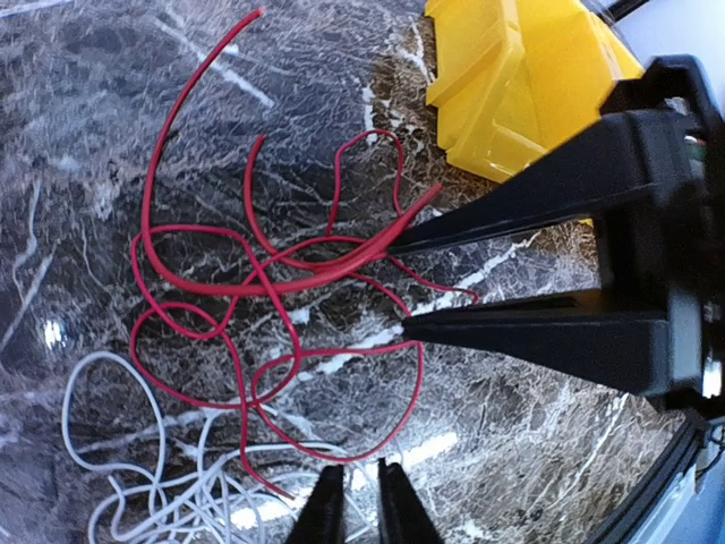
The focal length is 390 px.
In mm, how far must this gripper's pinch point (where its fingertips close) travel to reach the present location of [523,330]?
58

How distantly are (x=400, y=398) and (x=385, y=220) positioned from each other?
0.279 ft

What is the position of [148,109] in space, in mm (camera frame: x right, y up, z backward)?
(-92, 74, -148)

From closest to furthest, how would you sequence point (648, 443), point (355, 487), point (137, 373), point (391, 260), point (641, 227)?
1. point (641, 227)
2. point (137, 373)
3. point (355, 487)
4. point (391, 260)
5. point (648, 443)

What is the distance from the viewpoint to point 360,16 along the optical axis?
0.706 ft

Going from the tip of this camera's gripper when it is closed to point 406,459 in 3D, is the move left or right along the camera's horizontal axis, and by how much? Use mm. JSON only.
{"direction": "right", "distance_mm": 22}

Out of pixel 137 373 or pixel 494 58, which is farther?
pixel 494 58

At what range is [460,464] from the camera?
7.05 inches

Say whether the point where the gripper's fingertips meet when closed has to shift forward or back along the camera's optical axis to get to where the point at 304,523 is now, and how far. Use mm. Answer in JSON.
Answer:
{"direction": "back", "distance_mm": 27}

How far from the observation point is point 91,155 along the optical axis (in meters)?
0.13

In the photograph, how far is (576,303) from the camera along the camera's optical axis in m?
0.10

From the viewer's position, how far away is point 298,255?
165mm

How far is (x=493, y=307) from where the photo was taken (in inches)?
4.24

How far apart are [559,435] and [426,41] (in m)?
0.28

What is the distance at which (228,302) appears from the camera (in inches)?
5.86

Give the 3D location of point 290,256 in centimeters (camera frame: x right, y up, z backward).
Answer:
(-2.7, 0.7, -16.4)

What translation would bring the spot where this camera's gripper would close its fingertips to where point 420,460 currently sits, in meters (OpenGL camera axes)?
(0.030, -0.036, -0.078)

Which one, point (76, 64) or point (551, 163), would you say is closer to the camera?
point (551, 163)

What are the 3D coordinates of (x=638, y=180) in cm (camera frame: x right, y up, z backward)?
(6.7, 2.2, -7.3)

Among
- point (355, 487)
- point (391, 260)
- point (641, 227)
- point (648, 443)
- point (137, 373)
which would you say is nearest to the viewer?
point (641, 227)

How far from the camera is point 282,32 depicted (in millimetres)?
187

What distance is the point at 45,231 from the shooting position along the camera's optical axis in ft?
0.40

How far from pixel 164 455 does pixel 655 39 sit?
0.99 meters

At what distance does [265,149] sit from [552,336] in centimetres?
14.1

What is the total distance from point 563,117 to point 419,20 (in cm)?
12.7

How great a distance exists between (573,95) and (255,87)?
0.728 feet
